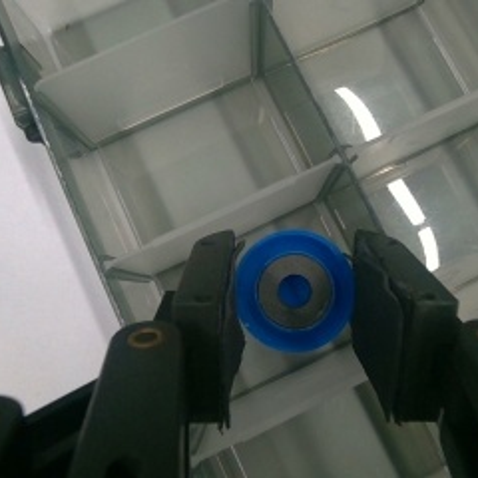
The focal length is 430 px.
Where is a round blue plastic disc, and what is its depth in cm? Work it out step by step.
Position in the image: (301, 245)
Endpoints: (294, 230), (294, 351)
Size in the image = 351 - 230 = 121 px
True size: about 2.6 cm
Depth = focal length * true size / size in the image = 430 * 2.6 / 121 = 9.2 cm
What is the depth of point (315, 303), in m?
0.092
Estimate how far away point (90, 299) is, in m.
0.142
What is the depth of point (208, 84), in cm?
14.3
